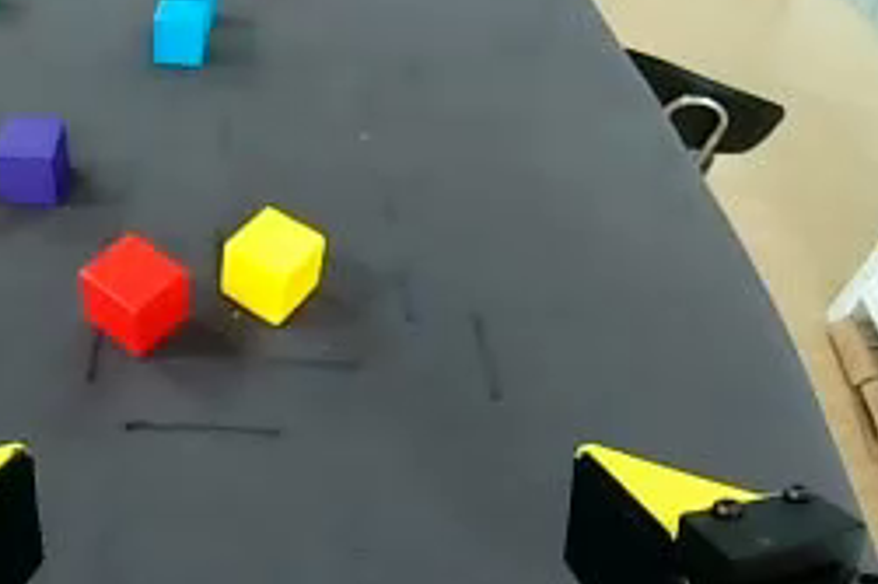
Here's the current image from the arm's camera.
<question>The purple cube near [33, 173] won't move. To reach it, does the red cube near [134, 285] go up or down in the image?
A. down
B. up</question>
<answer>B</answer>
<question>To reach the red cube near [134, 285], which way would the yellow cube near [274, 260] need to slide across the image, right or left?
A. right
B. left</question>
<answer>B</answer>
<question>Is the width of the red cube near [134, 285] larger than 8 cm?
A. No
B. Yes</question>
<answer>A</answer>
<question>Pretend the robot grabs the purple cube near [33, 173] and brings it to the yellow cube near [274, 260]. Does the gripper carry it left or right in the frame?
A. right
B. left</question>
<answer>A</answer>
